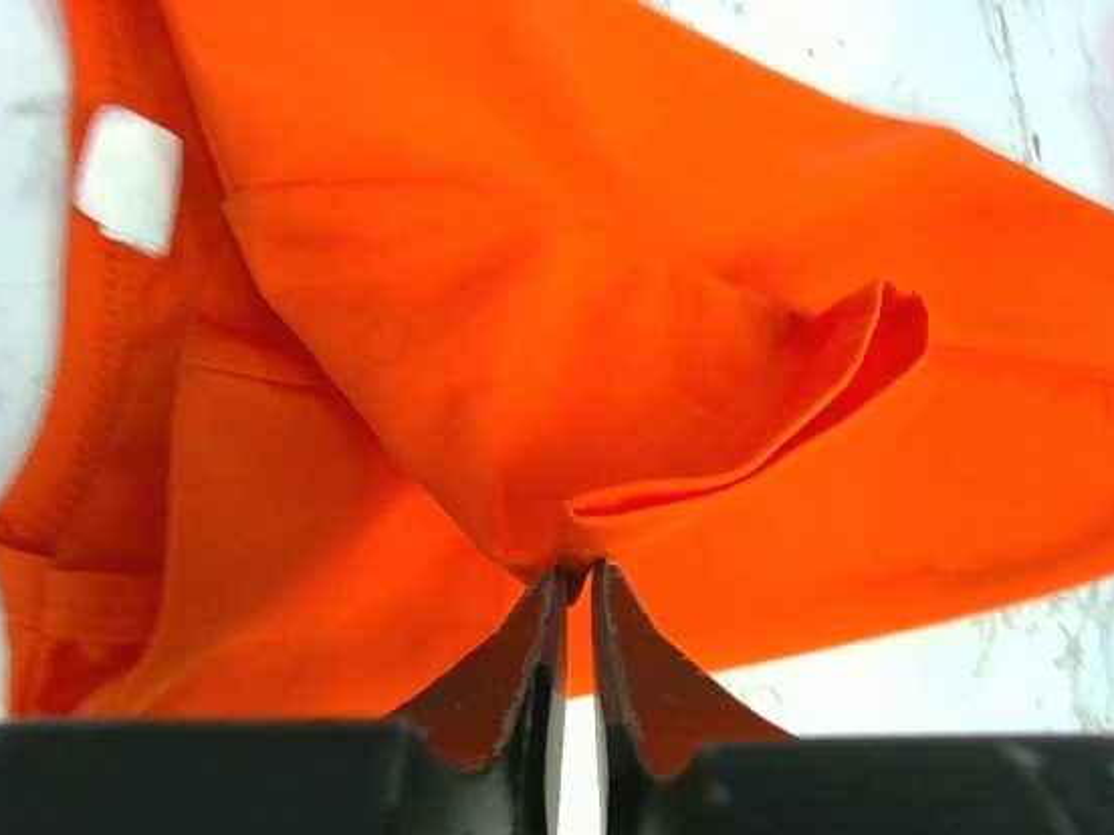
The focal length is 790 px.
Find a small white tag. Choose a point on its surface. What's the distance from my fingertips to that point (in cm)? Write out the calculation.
Where the fingertips would meet: at (575, 586), depth ~ 14.9 cm
Small white tag: at (132, 160), depth ~ 16.6 cm
Ahead = object depth - fingertip depth = 16.6 - 14.9 = 1.7 cm
Right of the fingertips ~ -9.5 cm
Down from the fingertips ~ -8.8 cm
Total distance = sqrt(ahead**2 + right**2 + down**2) = sqrt(1.7**2 + (-9.5)**2 + (-8.8)**2) = 13.1 cm
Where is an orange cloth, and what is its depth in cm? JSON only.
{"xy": [535, 283], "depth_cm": 20.7}
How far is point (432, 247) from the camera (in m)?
0.19
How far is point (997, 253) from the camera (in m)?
0.36
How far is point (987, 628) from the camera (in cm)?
36.7
